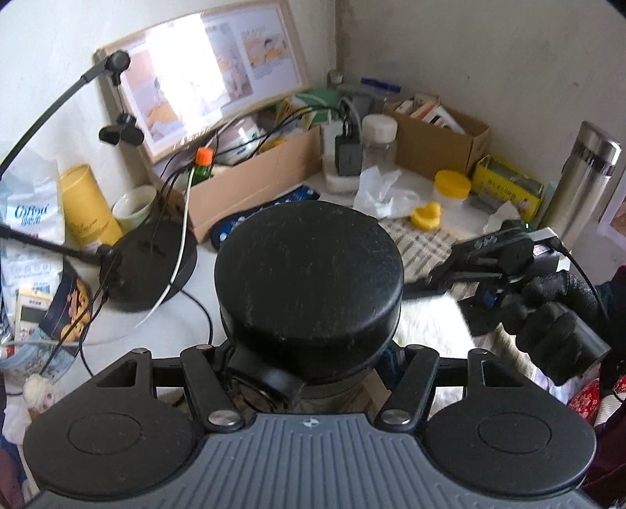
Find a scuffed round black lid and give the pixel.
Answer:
(309, 282)

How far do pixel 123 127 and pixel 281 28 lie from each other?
1.269 ft

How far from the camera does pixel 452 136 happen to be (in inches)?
16.70

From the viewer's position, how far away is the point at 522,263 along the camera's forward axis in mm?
195

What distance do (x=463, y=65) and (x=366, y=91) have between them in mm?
215

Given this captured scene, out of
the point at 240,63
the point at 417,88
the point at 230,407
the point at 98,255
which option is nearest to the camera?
the point at 230,407

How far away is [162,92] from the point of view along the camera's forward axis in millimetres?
365

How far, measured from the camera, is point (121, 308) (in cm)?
33.7

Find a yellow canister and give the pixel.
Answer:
(86, 204)

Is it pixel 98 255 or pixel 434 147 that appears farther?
pixel 434 147

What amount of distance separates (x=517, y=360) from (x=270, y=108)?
59.5 centimetres

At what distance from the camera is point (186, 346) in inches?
11.97

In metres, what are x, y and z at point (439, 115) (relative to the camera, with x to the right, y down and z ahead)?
(0.241, -0.272, 0.463)

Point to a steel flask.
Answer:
(587,176)

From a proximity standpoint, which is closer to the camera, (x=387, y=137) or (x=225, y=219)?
(x=225, y=219)

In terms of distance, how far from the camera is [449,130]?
42.3cm

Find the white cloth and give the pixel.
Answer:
(430,325)

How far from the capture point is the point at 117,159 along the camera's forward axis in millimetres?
401

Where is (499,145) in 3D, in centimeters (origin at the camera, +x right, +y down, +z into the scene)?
(37.9, -23.3, 46.7)

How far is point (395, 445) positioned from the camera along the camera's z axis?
51mm

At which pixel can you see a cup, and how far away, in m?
(135, 204), 0.449 m

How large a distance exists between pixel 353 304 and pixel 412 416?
0.033 meters

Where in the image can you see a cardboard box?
(254,184)
